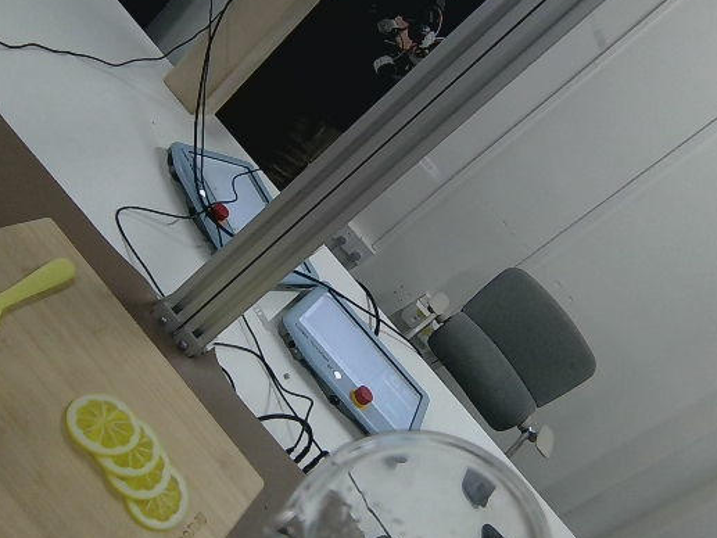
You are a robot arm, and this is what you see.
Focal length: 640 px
Find the depth of the spot at pixel (584,96). (in meters)

2.27 meters

Distance of the spot at pixel (494,14) from the lens? (in meters)

0.50 meters

Can you see whether the spot at pixel (436,99) or the spot at pixel (594,434) is farther from the camera?

The spot at pixel (594,434)

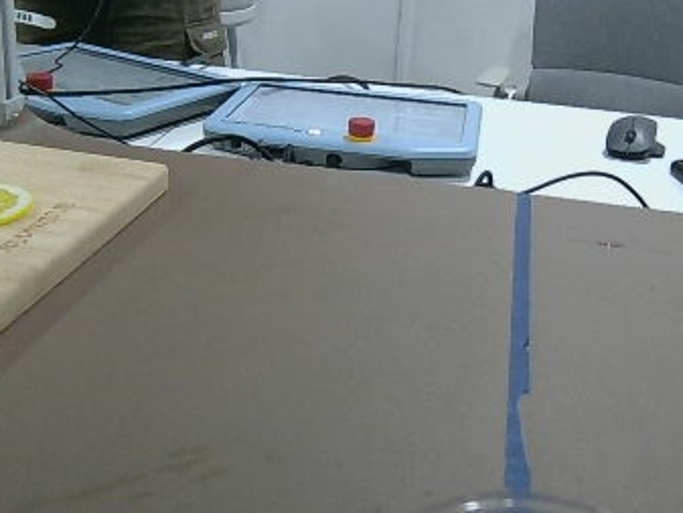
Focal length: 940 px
Find the depth of the spot at pixel (213,203). (in meters)

0.60 meters

Distance of the spot at pixel (189,394) from the lens? (in meters)

0.41 meters

Can you see whether the spot at pixel (483,254) or the spot at pixel (639,499) is farther from the camera?

The spot at pixel (483,254)

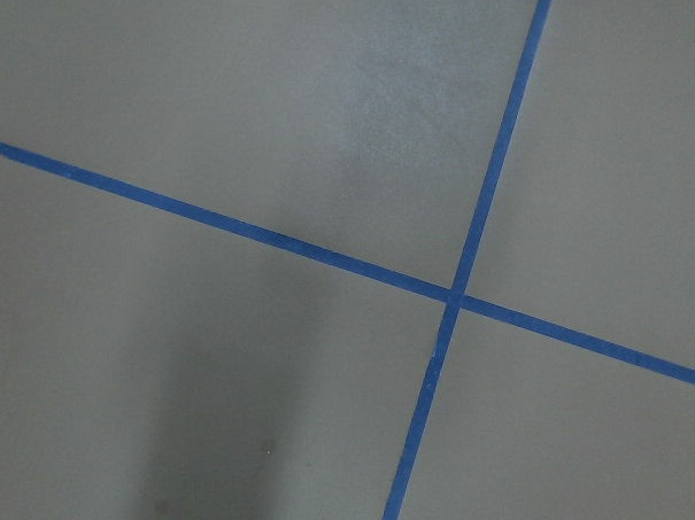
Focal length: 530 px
Find the depth of the spot at pixel (527,206). (in meters)

0.39 meters

Distance of the spot at pixel (122,2) from the lens? (in meters)

0.39 meters

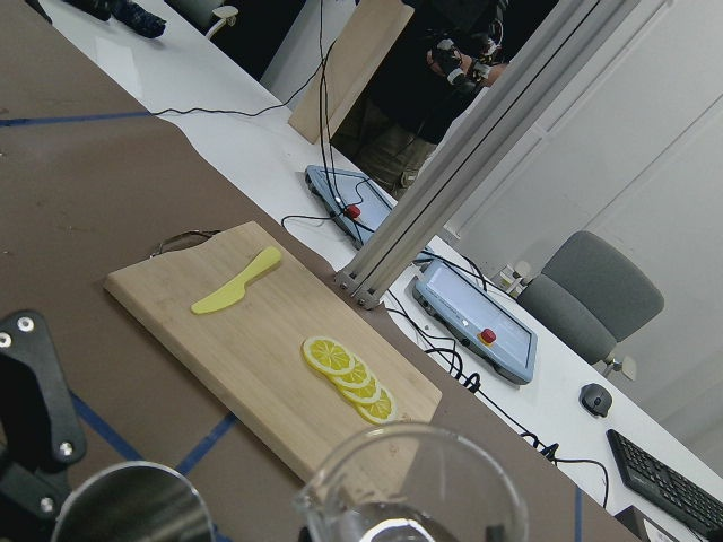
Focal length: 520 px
Find the depth of the spot at pixel (687,133). (in meters)

2.17 meters

Distance of the spot at pixel (552,206) from the lens? (in meters)

2.45 meters

